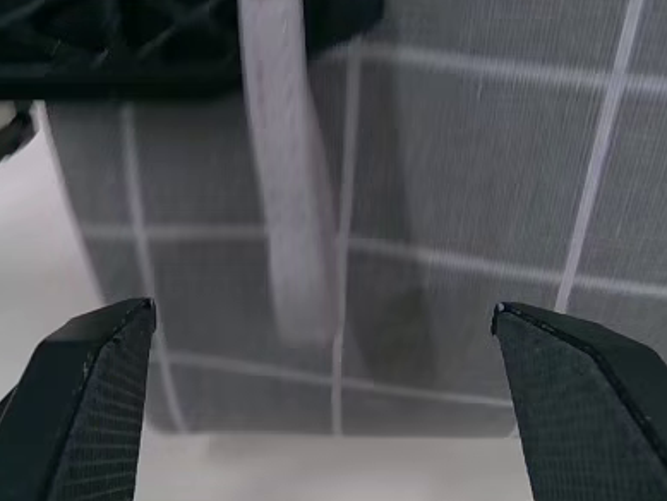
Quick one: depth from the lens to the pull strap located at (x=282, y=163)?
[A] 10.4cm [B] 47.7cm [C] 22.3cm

A

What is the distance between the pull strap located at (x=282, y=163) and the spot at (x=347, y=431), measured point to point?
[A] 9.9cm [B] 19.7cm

A

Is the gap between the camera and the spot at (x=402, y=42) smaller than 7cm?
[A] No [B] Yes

A

